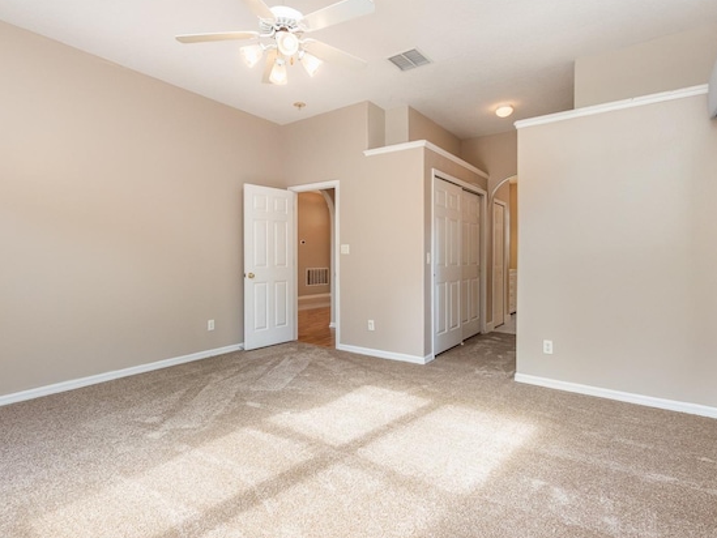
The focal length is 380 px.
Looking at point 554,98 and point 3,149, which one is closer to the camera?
point 3,149

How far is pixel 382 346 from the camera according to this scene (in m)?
4.47

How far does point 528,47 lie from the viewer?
3.40 meters

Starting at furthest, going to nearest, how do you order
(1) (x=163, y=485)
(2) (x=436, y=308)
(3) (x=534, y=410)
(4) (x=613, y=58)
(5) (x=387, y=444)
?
1. (2) (x=436, y=308)
2. (4) (x=613, y=58)
3. (3) (x=534, y=410)
4. (5) (x=387, y=444)
5. (1) (x=163, y=485)

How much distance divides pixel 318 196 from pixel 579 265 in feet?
21.6

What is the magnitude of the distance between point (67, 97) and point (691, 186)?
506 centimetres

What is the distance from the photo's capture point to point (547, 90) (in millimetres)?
4303

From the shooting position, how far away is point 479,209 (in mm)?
5698

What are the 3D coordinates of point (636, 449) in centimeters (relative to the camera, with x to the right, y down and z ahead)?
(164, 107, 229)

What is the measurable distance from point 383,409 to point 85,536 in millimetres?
1885

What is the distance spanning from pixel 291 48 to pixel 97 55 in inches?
94.6

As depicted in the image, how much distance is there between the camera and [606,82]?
11.5ft

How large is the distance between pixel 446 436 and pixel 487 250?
13.0 feet

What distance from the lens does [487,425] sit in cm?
261

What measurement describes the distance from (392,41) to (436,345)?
3.13 meters

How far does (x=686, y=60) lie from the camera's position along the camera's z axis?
3189 mm

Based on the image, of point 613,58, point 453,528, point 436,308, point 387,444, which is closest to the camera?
point 453,528

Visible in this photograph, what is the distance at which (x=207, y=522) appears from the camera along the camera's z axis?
63.5 inches

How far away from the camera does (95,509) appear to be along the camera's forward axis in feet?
5.53

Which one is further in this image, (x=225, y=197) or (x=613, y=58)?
(x=225, y=197)

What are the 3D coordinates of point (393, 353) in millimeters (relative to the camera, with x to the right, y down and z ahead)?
(399, 968, 4375)

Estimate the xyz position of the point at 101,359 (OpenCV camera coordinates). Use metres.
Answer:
(-2.41, 0.85, 3.50)

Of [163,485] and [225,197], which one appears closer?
[163,485]
